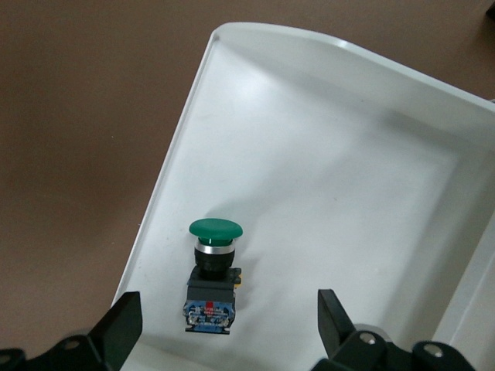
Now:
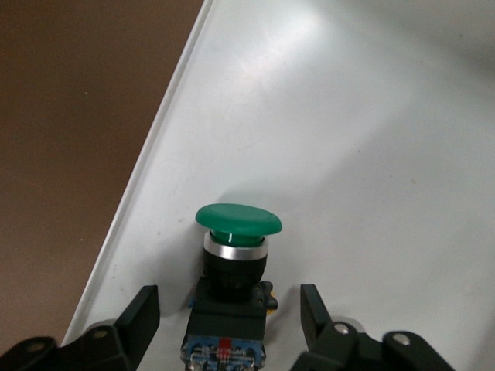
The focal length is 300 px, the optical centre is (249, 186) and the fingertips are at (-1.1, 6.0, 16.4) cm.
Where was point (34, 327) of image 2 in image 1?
[81, 307]
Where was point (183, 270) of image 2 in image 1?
[184, 261]
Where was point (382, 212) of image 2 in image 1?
[315, 220]
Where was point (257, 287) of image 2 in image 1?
[230, 271]
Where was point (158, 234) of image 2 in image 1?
[167, 239]
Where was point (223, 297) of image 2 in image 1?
[208, 276]
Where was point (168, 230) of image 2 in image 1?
[173, 236]
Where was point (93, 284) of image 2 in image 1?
[127, 272]
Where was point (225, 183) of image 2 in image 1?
[209, 204]
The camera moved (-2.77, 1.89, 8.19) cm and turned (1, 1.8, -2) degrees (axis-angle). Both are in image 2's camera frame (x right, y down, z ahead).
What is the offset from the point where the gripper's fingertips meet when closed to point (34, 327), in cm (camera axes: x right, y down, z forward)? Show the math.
Match in image 1: (81, 307)
Lens distortion: small
Without the rotation = (81, 307) rotated by (-1, -1.8, 2) degrees = (63, 309)
Parallax in x = 63 - 34 = 29 px
Pixels from centre = 63 - 249 = -186 px
Depth = (focal length * move right - pixels from centre * move ahead) / parallax = (300 * (-2.77) - (-186) * 8.19) / 29 = (-831 - (-1523.34)) / 29 = 692.34 / 29 = 23.9 cm
Right of the camera: about -17.3 cm
Down from the camera: about 11.3 cm
From the fingertips = (right, down, depth) - fingertips = (-17.3, 11.3, 23.9) - (-1.1, 6.0, 16.4) = (-16.2, 5.3, 7.5) cm
Would the fingertips close on that exact spot? no
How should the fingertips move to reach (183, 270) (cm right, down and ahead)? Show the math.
Match in image 1: (184, 261)
Lens distortion: small
Without the rotation = (184, 261) rotated by (-1, -1.8, 2) degrees = (171, 265)
Parallax in x = 171 - 183 = -12 px
Pixels from centre = 171 - 249 = -78 px
Depth = (focal length * move right - pixels from centre * move ahead) / parallax = (300 * (-2.77) - (-78) * 8.19) / (-12) = (-831 - (-638.82)) / (-12) = -192.18 / (-12) = 16.0 cm
Right of the camera = (x - centre x) * depth / focal length = (183 - 249) * 16.0 / 300 = -3.5 cm
Down from the camera = (y - centre y) * depth / focal length = (270 - 186) * 16.0 / 300 = 4.5 cm
From the fingertips = (right, down, depth) - fingertips = (-3.5, 4.5, 16.0) - (-1.1, 6.0, 16.4) = (-2.4, -1.5, -0.4) cm
Would the fingertips close on that exact spot? maybe
